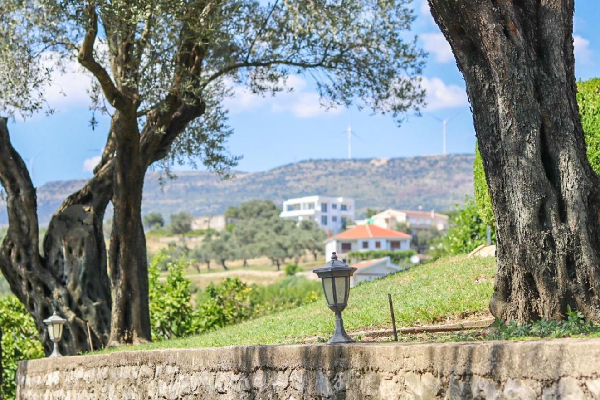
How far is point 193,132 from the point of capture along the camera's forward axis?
1489cm

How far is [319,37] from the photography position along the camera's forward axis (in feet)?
45.9

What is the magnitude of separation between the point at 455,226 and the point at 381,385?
11485 millimetres

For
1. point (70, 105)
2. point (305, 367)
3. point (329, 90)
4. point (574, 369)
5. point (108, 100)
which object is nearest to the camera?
point (574, 369)

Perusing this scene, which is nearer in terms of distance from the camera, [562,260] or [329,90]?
[562,260]

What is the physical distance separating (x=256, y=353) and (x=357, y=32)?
8461 millimetres

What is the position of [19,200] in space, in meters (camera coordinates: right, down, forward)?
(-4.49, 0.01, 14.09)

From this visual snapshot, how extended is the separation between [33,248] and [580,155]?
391 inches

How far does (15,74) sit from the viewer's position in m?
12.3

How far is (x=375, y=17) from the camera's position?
1458 cm

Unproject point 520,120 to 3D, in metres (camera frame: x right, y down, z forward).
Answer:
(1.56, -0.56, 6.30)

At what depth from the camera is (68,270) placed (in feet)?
45.1

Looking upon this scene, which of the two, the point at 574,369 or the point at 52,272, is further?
the point at 52,272

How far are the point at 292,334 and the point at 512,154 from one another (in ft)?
11.4

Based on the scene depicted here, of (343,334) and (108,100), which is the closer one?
(343,334)

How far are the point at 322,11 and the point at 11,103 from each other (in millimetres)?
4912

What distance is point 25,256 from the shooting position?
1389cm

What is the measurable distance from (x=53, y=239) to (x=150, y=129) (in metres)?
2.52

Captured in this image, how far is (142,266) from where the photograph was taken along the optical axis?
13.2m

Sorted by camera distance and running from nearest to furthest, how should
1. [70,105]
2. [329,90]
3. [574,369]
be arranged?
1. [574,369]
2. [329,90]
3. [70,105]

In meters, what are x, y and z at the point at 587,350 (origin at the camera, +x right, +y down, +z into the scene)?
(1.33, 0.70, 4.15)

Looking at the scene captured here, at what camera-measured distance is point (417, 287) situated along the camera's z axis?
10790 millimetres

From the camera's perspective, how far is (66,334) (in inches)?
531
